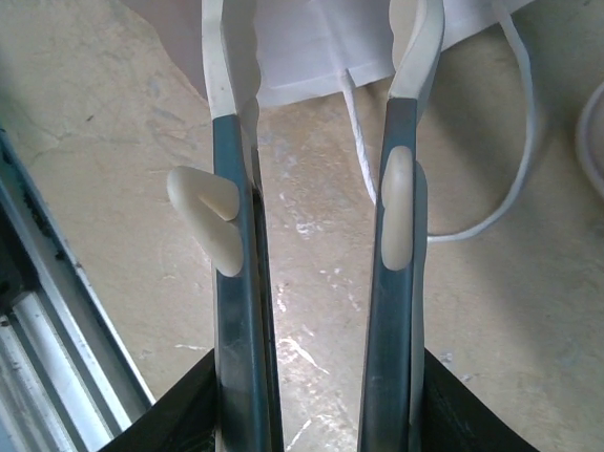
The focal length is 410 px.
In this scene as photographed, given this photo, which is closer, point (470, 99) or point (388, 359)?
point (388, 359)

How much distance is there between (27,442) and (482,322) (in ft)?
0.975

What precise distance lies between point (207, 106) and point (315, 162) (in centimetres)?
7.3

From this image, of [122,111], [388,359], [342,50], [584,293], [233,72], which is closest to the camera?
[388,359]

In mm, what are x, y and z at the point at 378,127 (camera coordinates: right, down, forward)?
(40, -52, 215)

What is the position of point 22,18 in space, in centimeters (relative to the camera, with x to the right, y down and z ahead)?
(-18.6, -13.8, 27.5)

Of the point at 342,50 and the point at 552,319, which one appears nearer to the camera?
the point at 552,319

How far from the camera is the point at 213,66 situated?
10.0 cm

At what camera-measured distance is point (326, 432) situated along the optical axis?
223mm

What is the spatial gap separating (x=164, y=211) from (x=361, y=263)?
121 mm

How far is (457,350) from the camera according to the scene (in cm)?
20.5

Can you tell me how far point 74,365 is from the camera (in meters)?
0.265

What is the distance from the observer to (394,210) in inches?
3.22

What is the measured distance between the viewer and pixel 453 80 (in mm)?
206

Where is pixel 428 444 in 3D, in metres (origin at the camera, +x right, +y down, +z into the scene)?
(0.023, 0.040, 0.074)

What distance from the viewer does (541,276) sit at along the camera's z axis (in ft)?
0.641

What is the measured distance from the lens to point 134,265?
9.97 inches

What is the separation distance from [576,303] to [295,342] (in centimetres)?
14.1

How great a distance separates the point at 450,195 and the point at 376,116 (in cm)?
5.6

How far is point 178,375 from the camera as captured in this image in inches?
9.69

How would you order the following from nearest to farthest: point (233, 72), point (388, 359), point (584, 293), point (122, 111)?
1. point (388, 359)
2. point (233, 72)
3. point (584, 293)
4. point (122, 111)

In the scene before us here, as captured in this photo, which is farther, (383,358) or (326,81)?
(326,81)

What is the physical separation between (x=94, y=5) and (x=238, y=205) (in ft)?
0.807
